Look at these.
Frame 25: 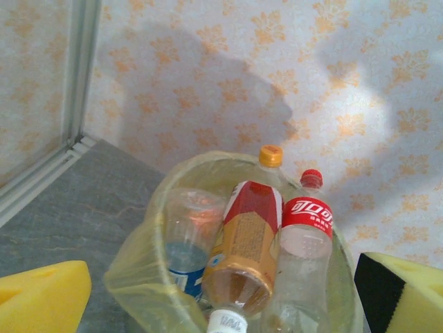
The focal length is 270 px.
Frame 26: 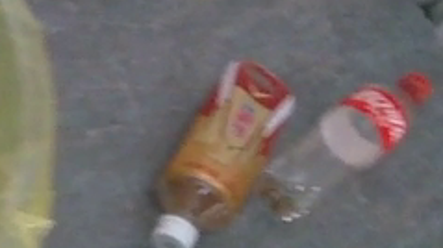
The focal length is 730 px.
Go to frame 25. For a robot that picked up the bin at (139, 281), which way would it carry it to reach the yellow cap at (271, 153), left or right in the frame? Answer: right
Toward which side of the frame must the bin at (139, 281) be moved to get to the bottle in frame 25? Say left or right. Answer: right
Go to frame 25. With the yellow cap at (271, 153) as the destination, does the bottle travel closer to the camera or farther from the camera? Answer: farther
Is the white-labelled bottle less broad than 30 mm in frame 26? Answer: No.
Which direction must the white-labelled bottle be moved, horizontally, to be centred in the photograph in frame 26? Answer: left
